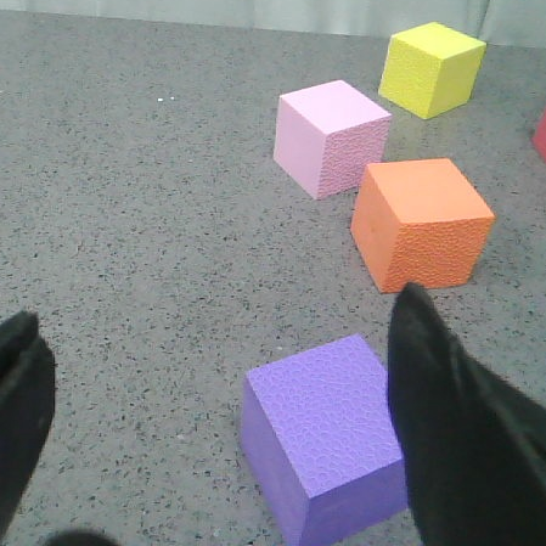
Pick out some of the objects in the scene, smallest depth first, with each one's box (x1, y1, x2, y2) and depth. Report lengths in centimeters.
- purple cube: [241, 334, 407, 546], 24.0 cm
- orange cube: [351, 158, 495, 292], 34.7 cm
- pink cube: [274, 80, 390, 199], 41.9 cm
- yellow cube: [379, 22, 486, 119], 52.9 cm

